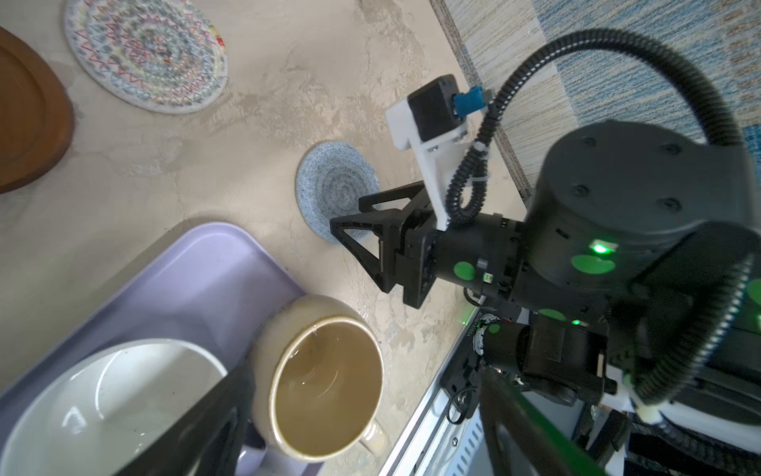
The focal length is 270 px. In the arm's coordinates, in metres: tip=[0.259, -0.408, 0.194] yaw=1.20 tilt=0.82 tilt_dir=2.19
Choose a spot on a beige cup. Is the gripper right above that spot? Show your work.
Beige cup: at (325, 388)
Spot straight below the gripper: (292, 340)
Error right in the picture ≈ 0.045 m
Error up in the picture ≈ -0.048 m
Picture right, in the arm's axes = (cos(yaw), sin(yaw)) = (cos(1.20), sin(1.20)) = (0.362, 0.932)
Picture up, in the arm's axes = (-sin(yaw), cos(yaw)) = (-0.932, 0.362)
Move = error right · picture right + error up · picture up = 0.045 · (0.362, 0.932) + (-0.048) · (-0.932, 0.362) = (0.061, 0.025) m
Target = tip + move = (0.259, -0.408) + (0.061, 0.025) = (0.320, -0.383) m
Length of the move = √(0.061² + 0.025²) = 0.066 m
Lined up (within 0.02 m)? 0.066 ≥ 0.02, so no
